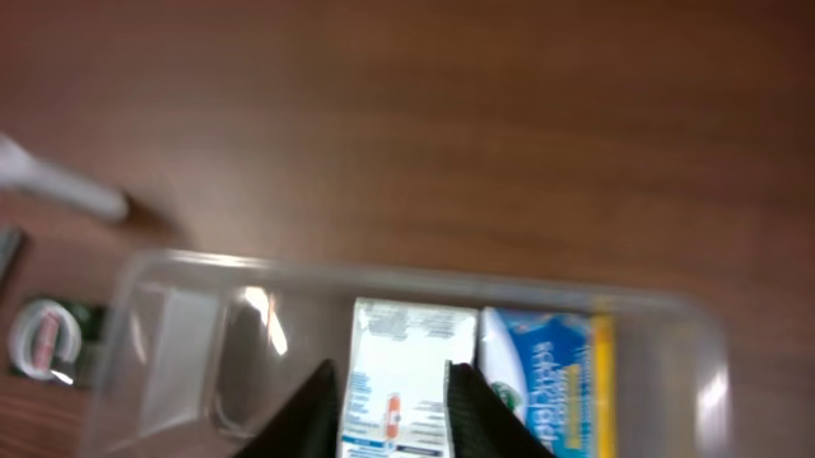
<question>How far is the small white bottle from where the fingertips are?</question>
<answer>33.2 centimetres</answer>
